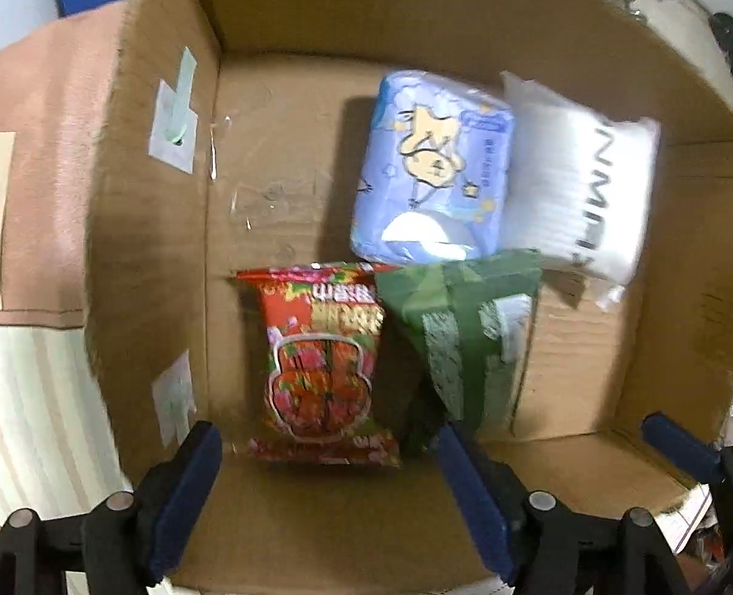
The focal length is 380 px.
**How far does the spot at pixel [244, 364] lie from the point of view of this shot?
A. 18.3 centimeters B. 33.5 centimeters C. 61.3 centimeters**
A

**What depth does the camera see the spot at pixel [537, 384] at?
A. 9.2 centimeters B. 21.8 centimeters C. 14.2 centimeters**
B

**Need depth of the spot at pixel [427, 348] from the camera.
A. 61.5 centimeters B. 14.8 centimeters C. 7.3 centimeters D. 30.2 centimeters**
B

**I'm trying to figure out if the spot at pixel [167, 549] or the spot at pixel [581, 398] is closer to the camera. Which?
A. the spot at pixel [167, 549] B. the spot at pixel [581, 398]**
A

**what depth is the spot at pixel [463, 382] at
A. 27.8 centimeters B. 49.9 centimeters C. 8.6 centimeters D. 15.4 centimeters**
D

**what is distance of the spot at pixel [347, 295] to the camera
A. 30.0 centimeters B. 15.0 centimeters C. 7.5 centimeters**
B

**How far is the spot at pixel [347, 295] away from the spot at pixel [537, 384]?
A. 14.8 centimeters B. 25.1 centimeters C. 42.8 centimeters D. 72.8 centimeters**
A

